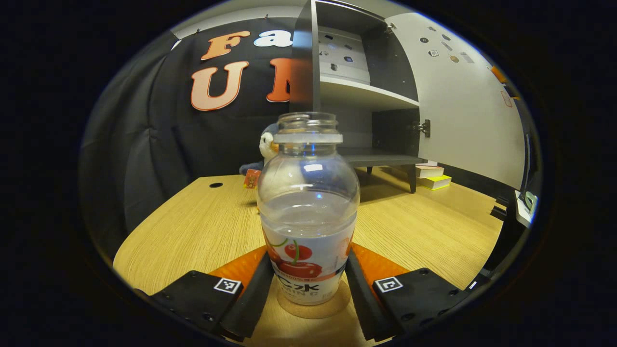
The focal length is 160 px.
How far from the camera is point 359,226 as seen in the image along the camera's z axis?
0.289m

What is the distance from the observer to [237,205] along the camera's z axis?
1.251 ft

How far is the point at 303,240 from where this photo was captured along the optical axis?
7.7cm

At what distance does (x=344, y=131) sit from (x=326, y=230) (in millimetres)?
550

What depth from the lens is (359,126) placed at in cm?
56.7

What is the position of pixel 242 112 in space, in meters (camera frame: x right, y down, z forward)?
(-0.293, -0.324, 0.599)

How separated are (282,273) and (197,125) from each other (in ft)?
2.575

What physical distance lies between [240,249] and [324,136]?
9.73 inches

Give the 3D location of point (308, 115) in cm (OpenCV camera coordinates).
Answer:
(0.1, -3.7, 7.8)

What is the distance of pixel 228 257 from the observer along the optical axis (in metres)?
0.192

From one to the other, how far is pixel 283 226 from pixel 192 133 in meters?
0.788

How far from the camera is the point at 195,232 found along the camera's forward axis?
0.781ft

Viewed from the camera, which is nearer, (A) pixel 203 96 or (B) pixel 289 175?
(B) pixel 289 175

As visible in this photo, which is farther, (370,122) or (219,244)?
(370,122)

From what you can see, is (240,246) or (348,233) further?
(240,246)

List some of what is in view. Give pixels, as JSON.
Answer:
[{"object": "clear plastic bottle", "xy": [308, 207]}]

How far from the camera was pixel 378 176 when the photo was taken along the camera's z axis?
0.611m

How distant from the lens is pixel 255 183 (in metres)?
0.348
